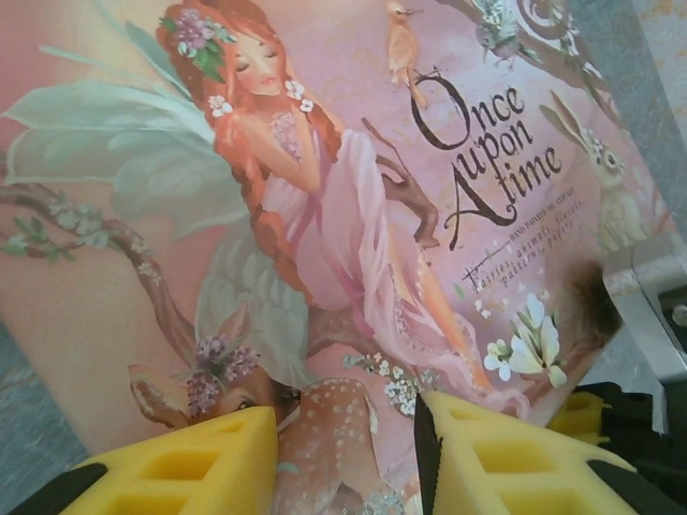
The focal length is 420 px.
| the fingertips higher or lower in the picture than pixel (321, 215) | lower |
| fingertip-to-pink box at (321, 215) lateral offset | left by 6 millimetres |
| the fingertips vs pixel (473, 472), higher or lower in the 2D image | higher |
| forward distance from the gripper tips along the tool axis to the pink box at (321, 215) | 38 millimetres |
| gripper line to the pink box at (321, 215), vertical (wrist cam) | up by 33 millimetres |
